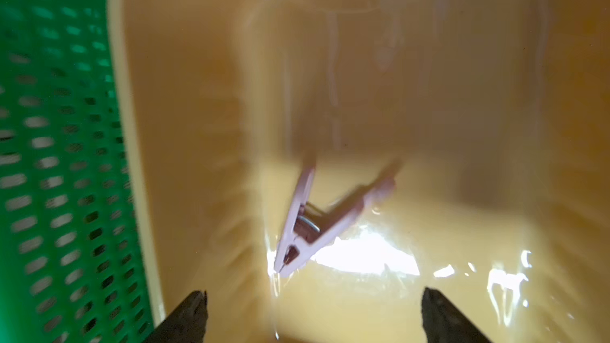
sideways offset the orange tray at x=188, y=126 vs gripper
Left by 5.2 cm.

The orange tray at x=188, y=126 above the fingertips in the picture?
Yes.

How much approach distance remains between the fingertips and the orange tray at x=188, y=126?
4.2 cm.

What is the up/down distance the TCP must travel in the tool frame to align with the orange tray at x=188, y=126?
Up by 4.7 cm.

